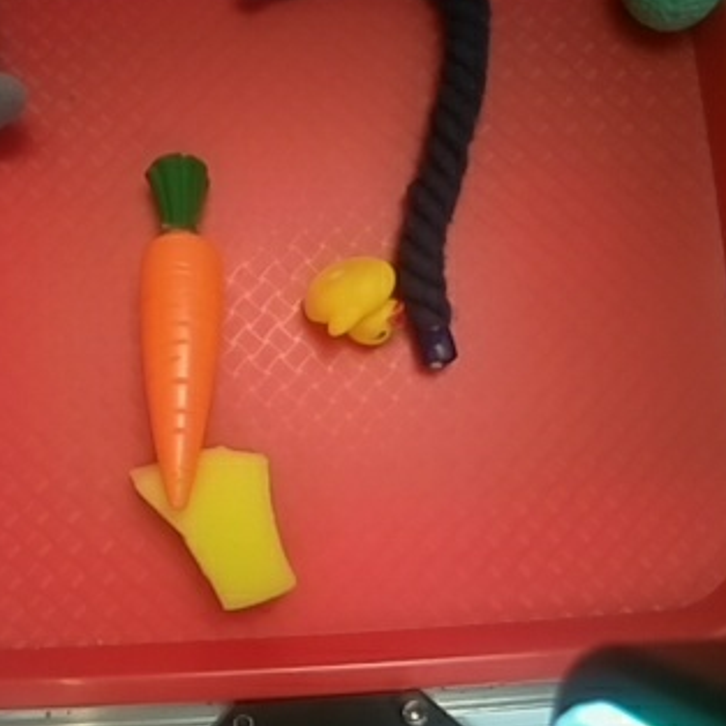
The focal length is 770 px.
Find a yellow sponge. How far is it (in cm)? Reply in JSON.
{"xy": [223, 523], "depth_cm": 24.5}
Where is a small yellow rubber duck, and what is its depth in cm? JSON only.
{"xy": [359, 299], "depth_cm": 25.5}
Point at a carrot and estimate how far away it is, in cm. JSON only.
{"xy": [183, 324], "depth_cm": 24.9}
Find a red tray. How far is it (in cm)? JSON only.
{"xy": [260, 667], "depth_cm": 25.5}
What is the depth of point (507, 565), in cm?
27.3
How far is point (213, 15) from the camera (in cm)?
28.6
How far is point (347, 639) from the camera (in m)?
0.266
